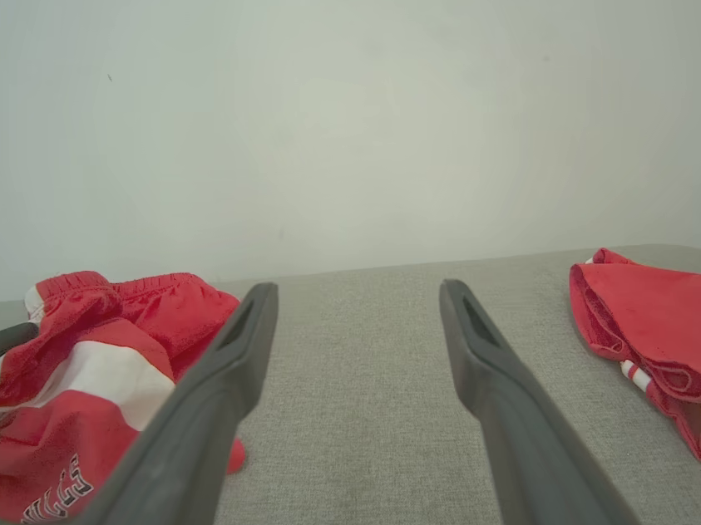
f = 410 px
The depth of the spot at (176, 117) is 21.6 inches.
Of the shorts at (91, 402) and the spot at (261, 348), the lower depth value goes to the spot at (261, 348).
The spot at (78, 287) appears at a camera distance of 10.0 inches.
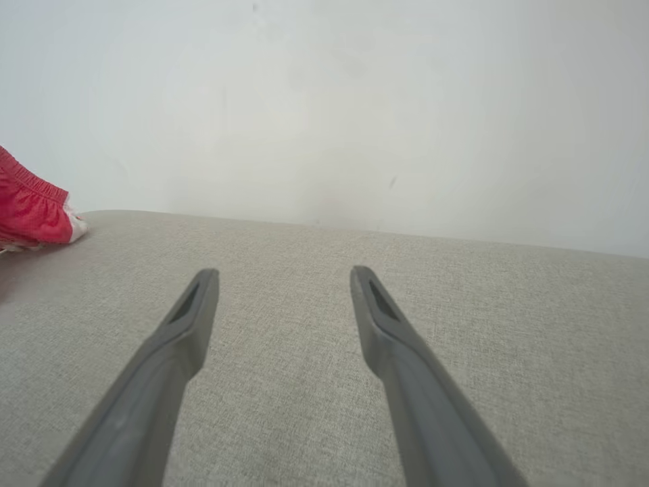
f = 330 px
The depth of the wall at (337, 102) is 17.5 inches.
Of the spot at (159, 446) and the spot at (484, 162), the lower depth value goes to the spot at (159, 446).
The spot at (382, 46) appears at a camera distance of 15.6 inches.
